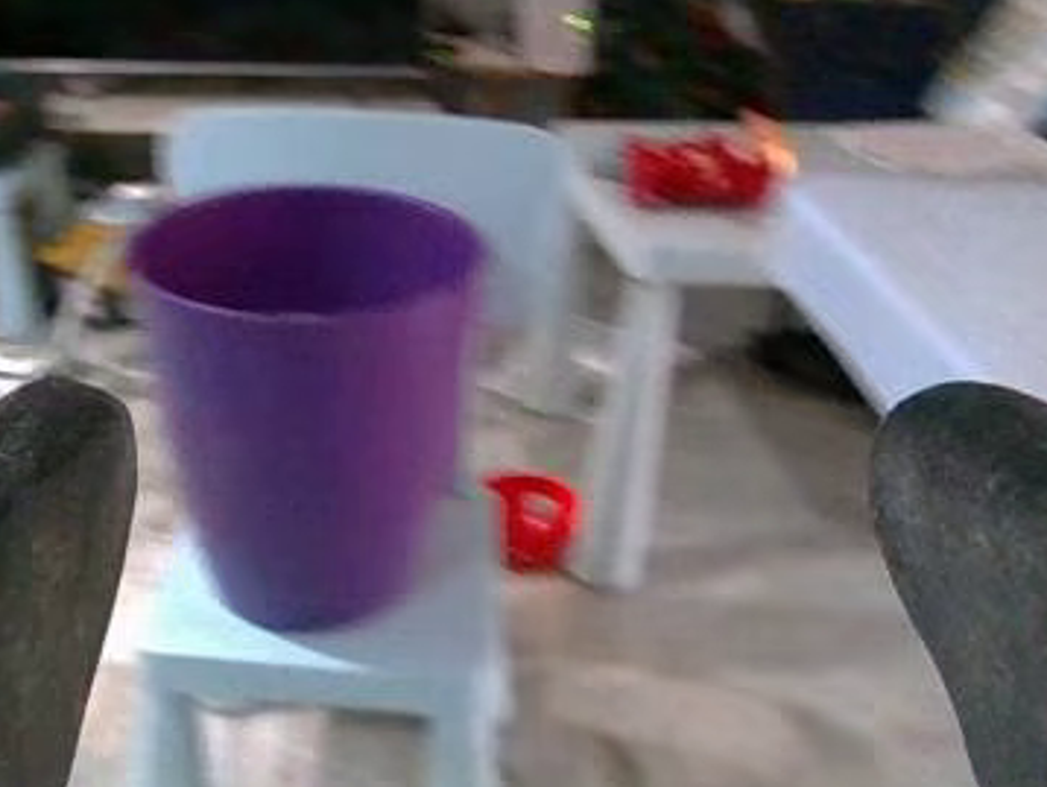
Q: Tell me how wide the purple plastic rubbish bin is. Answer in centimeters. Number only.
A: 22.5
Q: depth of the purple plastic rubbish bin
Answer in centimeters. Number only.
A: 84.0
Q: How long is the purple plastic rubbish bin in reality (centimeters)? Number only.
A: 35.5
